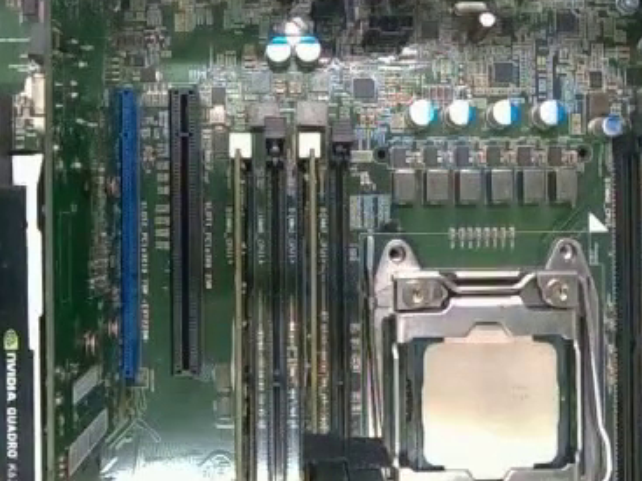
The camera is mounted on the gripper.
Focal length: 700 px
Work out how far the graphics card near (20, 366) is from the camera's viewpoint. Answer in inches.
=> 6.1
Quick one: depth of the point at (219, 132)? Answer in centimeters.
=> 22.2
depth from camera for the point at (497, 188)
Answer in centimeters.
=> 22.2
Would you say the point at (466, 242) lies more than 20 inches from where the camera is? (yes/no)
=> No
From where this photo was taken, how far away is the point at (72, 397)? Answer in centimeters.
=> 16.6
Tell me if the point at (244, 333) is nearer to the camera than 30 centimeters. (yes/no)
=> Yes
